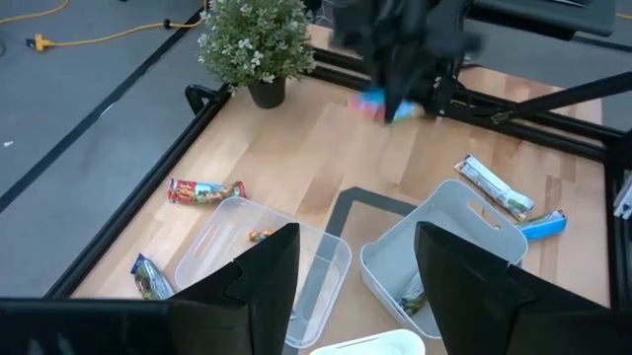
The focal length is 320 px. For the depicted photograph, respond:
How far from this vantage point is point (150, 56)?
2.114 m

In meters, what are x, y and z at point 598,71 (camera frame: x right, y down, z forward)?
(1.779, -0.692, 2.006)

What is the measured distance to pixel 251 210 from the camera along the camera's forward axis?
532mm

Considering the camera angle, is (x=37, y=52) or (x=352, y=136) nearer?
(x=352, y=136)

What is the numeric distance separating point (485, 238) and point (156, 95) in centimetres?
198.6

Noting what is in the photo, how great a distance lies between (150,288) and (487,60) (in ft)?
7.515

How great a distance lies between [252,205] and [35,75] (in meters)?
2.369

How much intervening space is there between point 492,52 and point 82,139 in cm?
255.1

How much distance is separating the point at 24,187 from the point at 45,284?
0.574 meters

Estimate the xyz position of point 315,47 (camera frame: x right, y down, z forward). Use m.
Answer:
(-0.008, -0.307, 0.736)

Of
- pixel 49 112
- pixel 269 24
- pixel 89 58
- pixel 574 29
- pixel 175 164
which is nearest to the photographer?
pixel 269 24

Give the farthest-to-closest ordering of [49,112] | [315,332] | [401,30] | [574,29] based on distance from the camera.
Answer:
[49,112]
[574,29]
[315,332]
[401,30]

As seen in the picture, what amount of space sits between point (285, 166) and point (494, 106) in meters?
0.417

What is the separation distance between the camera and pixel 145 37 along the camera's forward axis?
224.4 cm

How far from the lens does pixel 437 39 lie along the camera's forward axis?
0.306 metres

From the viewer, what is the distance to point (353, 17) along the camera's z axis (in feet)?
1.018

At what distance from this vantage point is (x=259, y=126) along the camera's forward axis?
0.631m

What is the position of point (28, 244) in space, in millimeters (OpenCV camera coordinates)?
(-1284, 282, 1395)

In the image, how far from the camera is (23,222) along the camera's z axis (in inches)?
57.24

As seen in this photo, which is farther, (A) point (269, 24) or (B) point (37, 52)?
(B) point (37, 52)

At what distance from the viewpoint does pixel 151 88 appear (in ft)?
6.415

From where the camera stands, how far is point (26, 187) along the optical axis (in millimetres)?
1556

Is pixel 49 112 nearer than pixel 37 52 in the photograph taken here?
Yes
